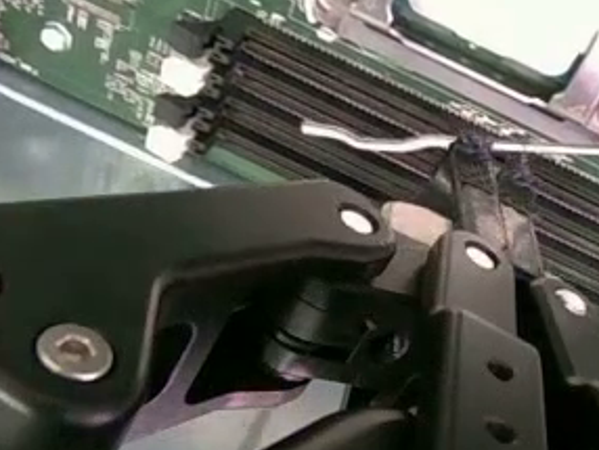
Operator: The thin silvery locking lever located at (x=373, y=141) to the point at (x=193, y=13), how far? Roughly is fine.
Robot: My estimate is 5 cm.
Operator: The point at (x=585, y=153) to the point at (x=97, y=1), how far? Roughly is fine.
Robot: My estimate is 13 cm.
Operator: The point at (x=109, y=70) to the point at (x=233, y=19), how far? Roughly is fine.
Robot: My estimate is 5 cm.
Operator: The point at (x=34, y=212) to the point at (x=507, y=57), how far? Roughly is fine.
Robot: My estimate is 12 cm.
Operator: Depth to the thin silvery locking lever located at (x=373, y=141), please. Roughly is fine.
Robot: I'd estimate 21 cm.
